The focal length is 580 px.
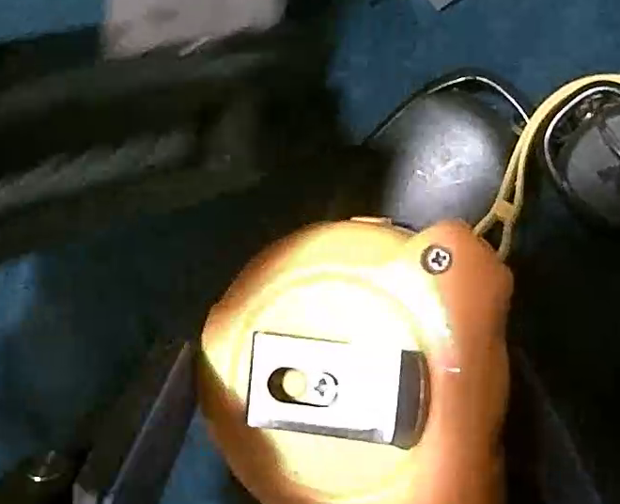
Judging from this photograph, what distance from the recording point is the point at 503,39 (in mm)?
145

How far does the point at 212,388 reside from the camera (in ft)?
0.371

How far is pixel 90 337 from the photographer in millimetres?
200

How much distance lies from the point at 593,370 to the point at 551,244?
0.033m

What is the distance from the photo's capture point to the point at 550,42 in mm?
139

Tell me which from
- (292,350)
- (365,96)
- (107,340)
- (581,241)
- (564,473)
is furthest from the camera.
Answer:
(107,340)

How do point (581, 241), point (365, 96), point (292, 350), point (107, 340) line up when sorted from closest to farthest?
point (292, 350)
point (581, 241)
point (365, 96)
point (107, 340)

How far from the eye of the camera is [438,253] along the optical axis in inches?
3.99

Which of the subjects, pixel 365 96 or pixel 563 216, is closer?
pixel 563 216

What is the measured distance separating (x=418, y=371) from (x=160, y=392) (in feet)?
0.150

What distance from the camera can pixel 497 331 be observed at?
0.099m

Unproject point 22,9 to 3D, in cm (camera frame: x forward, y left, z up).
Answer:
(26.3, 15.7, 12.7)

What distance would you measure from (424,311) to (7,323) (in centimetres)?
19.7

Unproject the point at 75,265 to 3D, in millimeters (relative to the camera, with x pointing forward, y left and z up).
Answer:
(210, 90, -6)

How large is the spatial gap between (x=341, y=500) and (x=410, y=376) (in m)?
0.028

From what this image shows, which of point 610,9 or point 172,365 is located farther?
point 610,9

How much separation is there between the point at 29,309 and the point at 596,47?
22.5cm

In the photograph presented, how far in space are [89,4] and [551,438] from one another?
0.817 ft

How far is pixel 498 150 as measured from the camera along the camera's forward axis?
13.9 centimetres

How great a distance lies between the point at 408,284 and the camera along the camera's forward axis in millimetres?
100

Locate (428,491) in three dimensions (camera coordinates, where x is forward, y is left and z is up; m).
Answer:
(0.095, -0.020, -0.043)

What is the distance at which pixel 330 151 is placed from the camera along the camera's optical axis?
0.166 m

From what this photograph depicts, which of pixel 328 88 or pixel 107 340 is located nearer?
pixel 328 88
